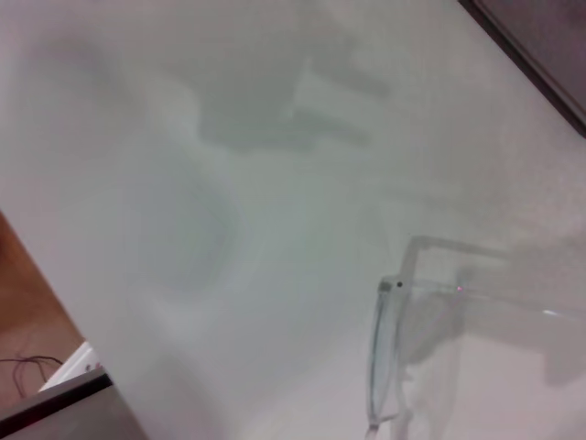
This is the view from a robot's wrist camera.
**Question:** depth from camera for the spot at pixel (x=210, y=424)
I need it in meters. Round it. Leave out the unit.
**Answer:** 0.33

**Question:** Check: the spot at pixel (x=166, y=32) nearer than 0.13 m to camera?
**Answer:** No.

**Question:** Please report the distance between the lens and the spot at pixel (x=478, y=350). I need it in meters. Round it. Leave out the unit.
**Answer:** 0.27

**Question:** Find which of the spot at pixel (x=511, y=336) and the spot at pixel (x=191, y=254) lies farther from the camera.
**Answer:** spot at pixel (x=191, y=254)

